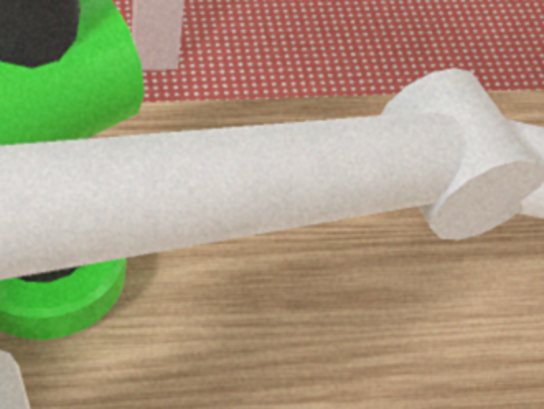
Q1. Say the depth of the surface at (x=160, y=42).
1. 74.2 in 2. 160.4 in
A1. 1

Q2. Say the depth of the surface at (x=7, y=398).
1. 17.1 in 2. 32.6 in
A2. 1

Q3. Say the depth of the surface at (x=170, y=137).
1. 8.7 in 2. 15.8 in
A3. 2

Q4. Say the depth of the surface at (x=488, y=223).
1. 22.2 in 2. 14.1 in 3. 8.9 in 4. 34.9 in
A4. 1

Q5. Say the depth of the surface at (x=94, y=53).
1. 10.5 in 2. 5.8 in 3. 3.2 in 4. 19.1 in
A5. 4

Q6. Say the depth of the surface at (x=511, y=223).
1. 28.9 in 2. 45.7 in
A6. 1

